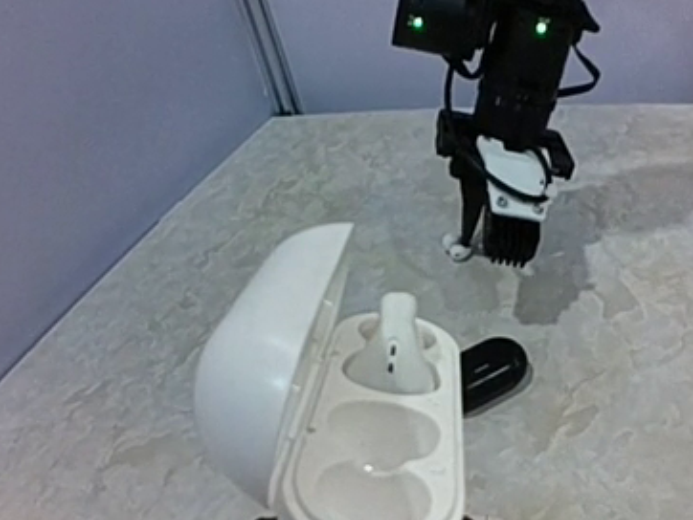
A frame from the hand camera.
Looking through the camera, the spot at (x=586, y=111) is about 68.3 centimeters away.
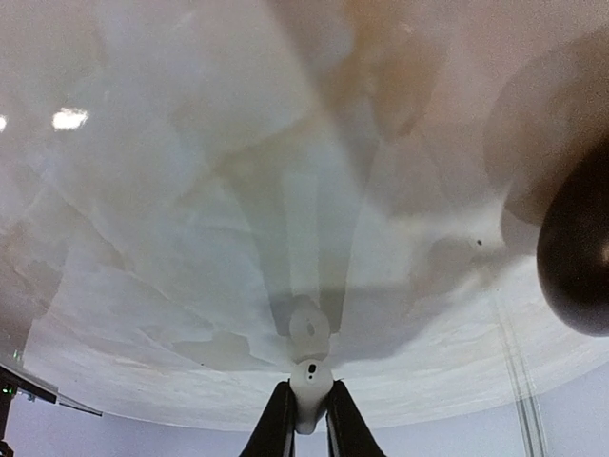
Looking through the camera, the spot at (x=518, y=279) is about 6.4 centimeters away.
